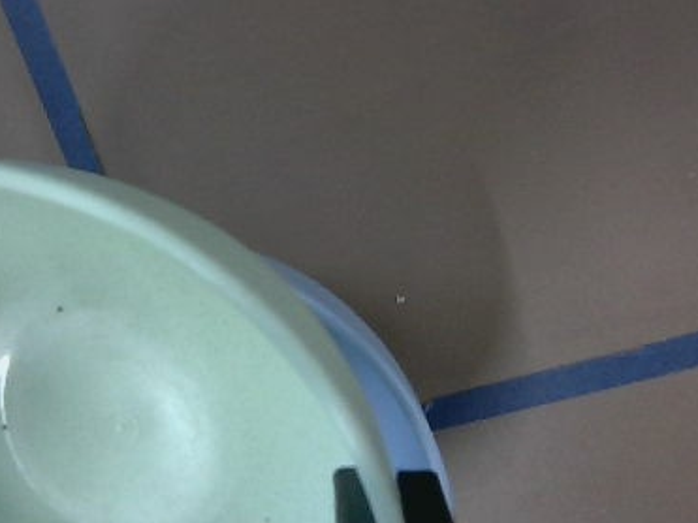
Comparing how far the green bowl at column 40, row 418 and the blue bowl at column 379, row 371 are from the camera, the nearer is the green bowl.
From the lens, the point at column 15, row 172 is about 0.124 metres away.
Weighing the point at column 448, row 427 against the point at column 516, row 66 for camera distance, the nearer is the point at column 516, row 66.
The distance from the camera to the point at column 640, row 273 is 0.232 metres.
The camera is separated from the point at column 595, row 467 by 0.252 metres.
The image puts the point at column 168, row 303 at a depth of 0.164 metres.
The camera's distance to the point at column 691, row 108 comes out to 0.218 metres.
